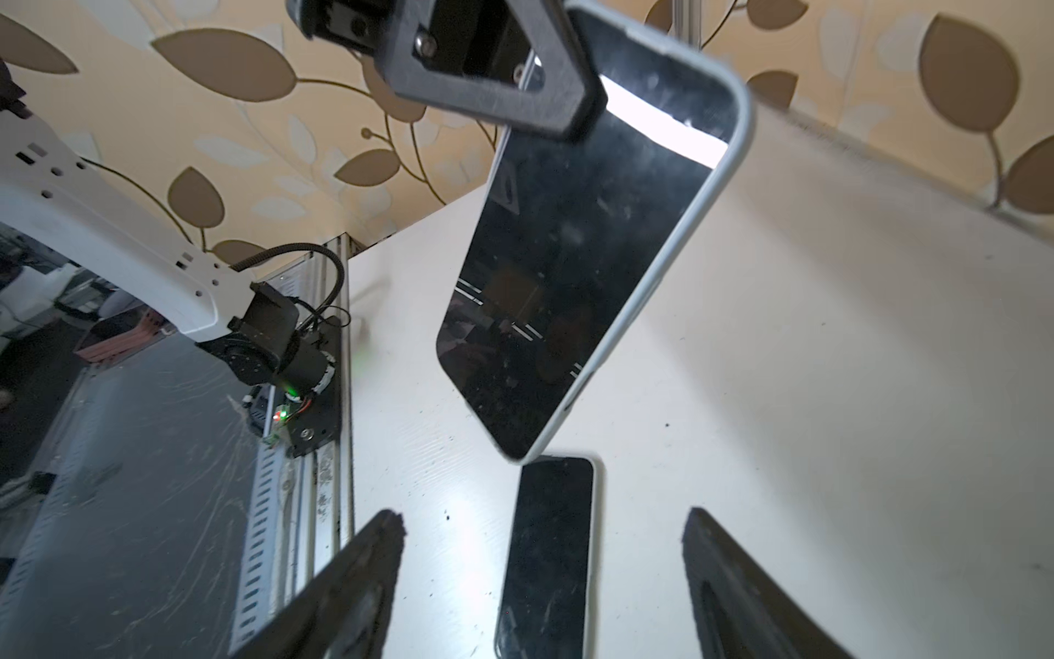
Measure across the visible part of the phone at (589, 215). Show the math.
Actual size ≈ 14.7 cm
Endpoints: (487, 430), (673, 39)
Size in the image = √((673 - 487)² + (430 - 39)²) = 433 px
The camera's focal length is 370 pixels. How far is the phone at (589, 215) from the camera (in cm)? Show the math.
Depth = focal length × actual size / size in the image = 370 × 14.7 / 433 = 12.6 cm
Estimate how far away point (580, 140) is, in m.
0.115
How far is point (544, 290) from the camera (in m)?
0.135
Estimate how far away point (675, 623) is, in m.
0.268
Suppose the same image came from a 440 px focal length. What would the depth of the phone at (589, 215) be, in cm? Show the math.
Depth = focal length × actual size / size in the image = 440 × 14.7 / 433 = 14.9 cm
